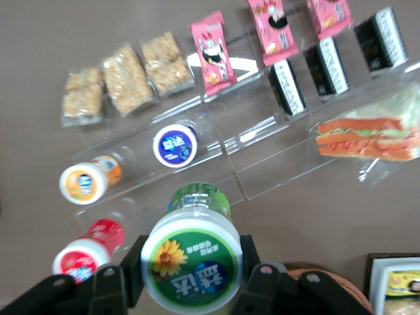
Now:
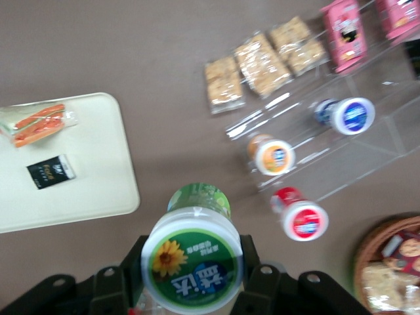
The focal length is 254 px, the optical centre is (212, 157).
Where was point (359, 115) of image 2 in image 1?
[180, 146]
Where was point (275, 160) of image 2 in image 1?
[82, 187]
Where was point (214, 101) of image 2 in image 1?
[65, 113]
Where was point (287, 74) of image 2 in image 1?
[146, 92]
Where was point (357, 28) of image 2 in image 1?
[221, 50]
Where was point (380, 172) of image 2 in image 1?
[270, 212]
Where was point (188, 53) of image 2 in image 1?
[57, 60]
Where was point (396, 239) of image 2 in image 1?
hidden
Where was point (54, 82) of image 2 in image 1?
out of view
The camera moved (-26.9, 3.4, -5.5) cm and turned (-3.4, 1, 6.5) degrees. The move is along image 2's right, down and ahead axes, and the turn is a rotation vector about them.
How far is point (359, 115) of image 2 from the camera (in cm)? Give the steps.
Same point in image 1: (180, 146)
Lens distortion: small
With the camera's turn undone = (180, 146) rotated by (3.4, -1, -6.5) degrees = (173, 135)
Shift in x = 173 − 359 = -186 px
Pixels from centre = 173 − 212 = -39 px
Depth = (focal length × move right − pixels from centre × move ahead) / shift = (254 × (-26.9) − (-39) × (-5.5)) / (-186) = (-6832.6 − 214.5) / (-186) = -7047.1 / (-186) = 37.9 cm
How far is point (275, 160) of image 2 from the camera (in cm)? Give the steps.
Same point in image 1: (82, 187)
Lens distortion: small
With the camera's turn undone = (82, 187) rotated by (3.4, -1, -6.5) degrees = (81, 187)
Shift in x = 81 − 275 = -194 px
Pixels from centre = 81 − 212 = -131 px
Depth = (focal length × move right − pixels from centre × move ahead) / shift = (254 × (-26.9) − (-131) × (-5.5)) / (-194) = (-6832.6 − 720.5) / (-194) = -7553.1 / (-194) = 38.9 cm
